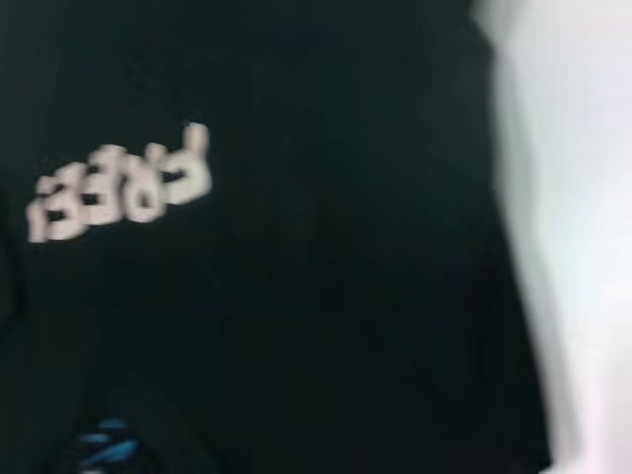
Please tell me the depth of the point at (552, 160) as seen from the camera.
24.6 cm.

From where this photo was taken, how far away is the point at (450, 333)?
25.6 cm.

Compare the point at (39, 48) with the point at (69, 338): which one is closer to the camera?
The point at (69, 338).

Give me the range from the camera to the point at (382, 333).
27.3 cm.

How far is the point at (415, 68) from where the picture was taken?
28.6 cm.

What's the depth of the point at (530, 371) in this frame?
23.8 cm.

